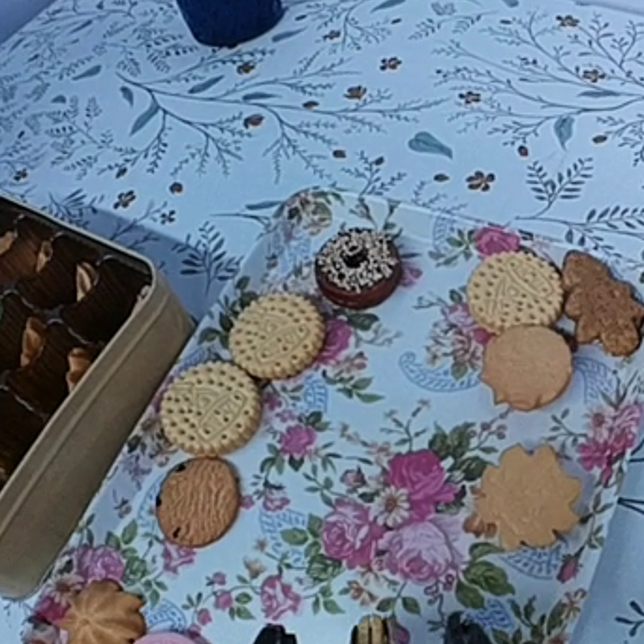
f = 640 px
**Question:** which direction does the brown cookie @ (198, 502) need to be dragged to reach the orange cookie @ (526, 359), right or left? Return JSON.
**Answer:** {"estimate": "right"}

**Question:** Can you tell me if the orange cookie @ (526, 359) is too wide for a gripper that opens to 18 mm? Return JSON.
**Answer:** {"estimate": true}

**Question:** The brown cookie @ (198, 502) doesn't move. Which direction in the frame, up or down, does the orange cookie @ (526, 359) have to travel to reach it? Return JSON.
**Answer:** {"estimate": "down"}

